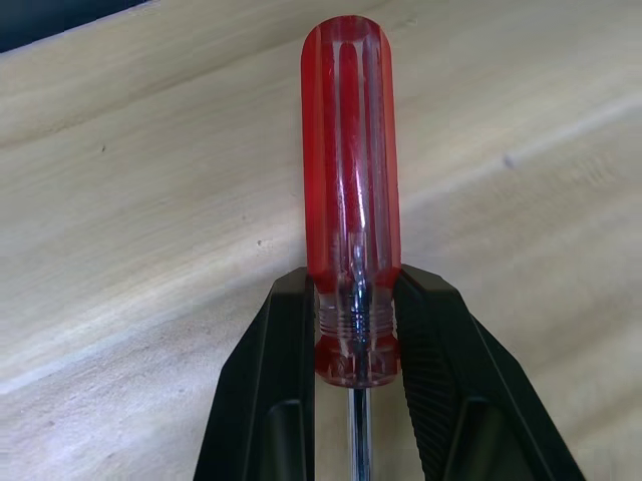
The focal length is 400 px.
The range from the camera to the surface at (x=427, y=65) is 126 millimeters.
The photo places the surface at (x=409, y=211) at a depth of 117 millimeters.
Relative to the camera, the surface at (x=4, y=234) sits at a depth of 115 millimeters.
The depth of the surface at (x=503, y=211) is 119 millimeters.
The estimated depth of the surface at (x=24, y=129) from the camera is 122 millimeters.
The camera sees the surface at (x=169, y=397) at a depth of 107 millimeters.
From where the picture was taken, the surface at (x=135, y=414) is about 105 millimeters away.
